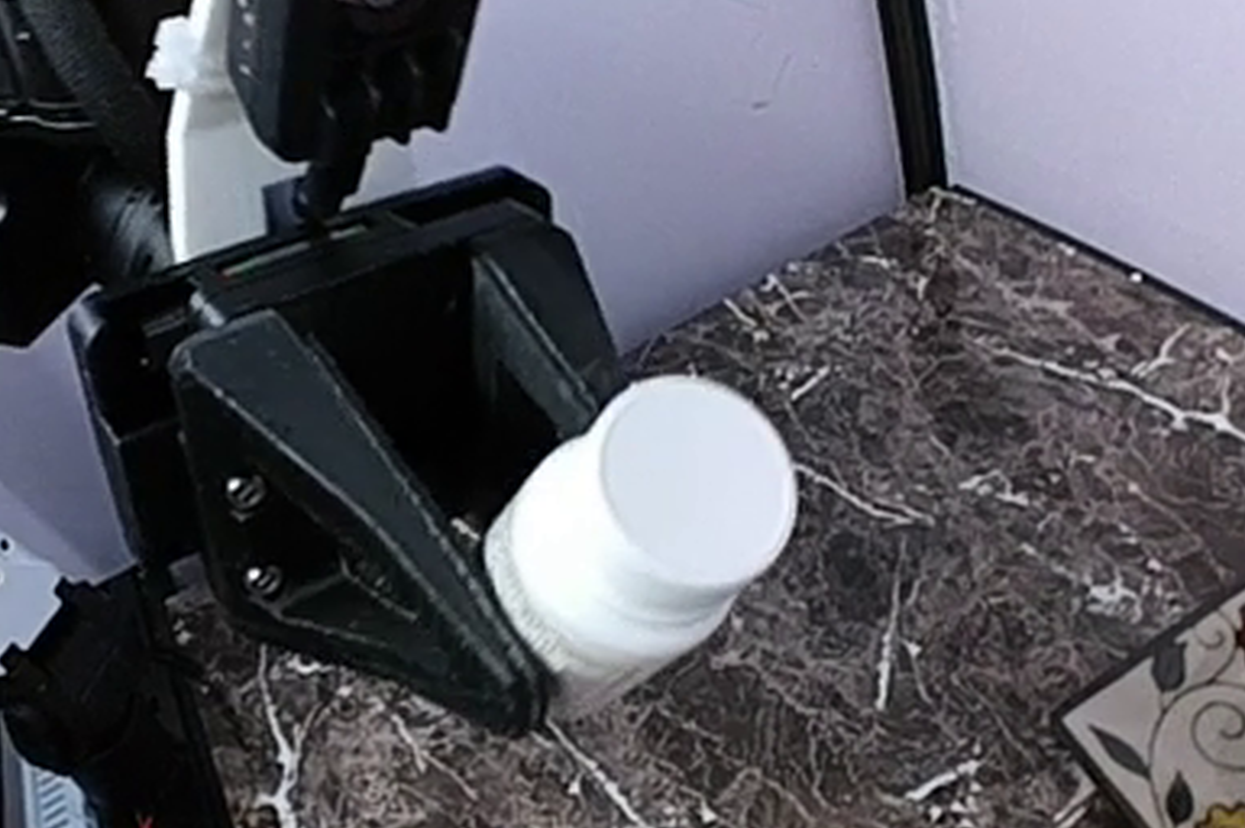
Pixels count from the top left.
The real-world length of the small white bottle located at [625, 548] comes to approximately 43 millimetres.
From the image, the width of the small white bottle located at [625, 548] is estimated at 30 millimetres.
